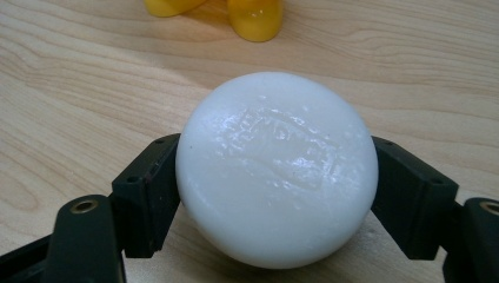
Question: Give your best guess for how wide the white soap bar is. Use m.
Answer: Roughly 0.059 m

